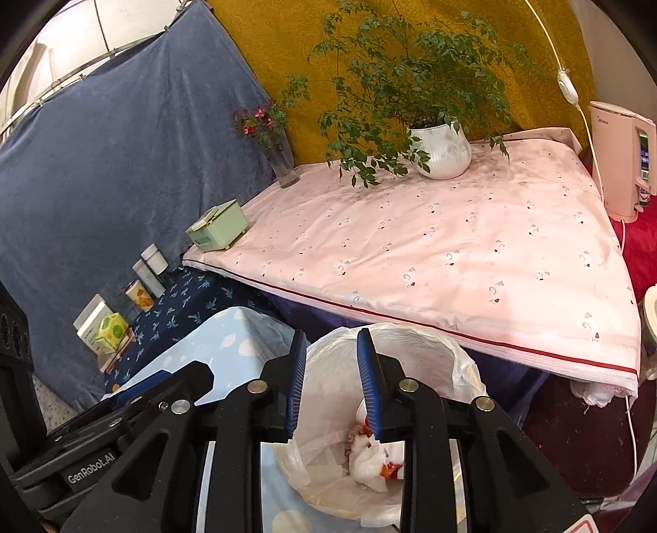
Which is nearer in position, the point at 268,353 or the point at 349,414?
the point at 349,414

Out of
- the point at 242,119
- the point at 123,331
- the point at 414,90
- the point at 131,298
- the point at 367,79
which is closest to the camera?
the point at 414,90

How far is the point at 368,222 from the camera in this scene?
20.82 inches

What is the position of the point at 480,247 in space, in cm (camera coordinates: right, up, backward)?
(22.6, 4.3, -33.6)

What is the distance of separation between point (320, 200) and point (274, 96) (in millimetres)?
604

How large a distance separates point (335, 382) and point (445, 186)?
1.543 ft

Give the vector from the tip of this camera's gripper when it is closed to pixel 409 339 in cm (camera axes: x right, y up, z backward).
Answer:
(10.3, -4.8, -18.9)

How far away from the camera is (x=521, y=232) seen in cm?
31.5

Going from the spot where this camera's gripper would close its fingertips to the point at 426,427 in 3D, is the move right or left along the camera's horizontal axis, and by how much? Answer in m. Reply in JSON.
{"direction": "right", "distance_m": 0.026}

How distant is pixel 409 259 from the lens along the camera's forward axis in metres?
0.381

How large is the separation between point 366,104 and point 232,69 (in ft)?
2.556

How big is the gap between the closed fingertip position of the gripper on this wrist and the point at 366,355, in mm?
31

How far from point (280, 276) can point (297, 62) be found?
2.718ft

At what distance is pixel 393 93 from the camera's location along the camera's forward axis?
43.0cm

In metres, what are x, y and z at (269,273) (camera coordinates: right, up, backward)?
(-0.124, 0.004, -0.517)

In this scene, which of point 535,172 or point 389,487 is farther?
point 535,172

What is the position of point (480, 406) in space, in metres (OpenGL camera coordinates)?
(0.049, -0.043, -0.064)

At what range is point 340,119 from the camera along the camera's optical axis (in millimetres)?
533

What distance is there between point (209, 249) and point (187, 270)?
0.359m

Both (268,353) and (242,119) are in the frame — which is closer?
(268,353)

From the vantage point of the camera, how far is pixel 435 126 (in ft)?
1.617

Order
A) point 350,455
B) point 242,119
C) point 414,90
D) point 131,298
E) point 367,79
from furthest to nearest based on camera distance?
1. point 242,119
2. point 131,298
3. point 367,79
4. point 414,90
5. point 350,455

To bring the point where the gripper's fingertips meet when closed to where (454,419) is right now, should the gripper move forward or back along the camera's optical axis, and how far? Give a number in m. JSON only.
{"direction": "back", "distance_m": 0.063}

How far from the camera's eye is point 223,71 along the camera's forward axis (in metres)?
0.843

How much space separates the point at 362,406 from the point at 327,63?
100.3 cm

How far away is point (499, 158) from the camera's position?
521 mm

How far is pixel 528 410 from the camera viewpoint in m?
0.372
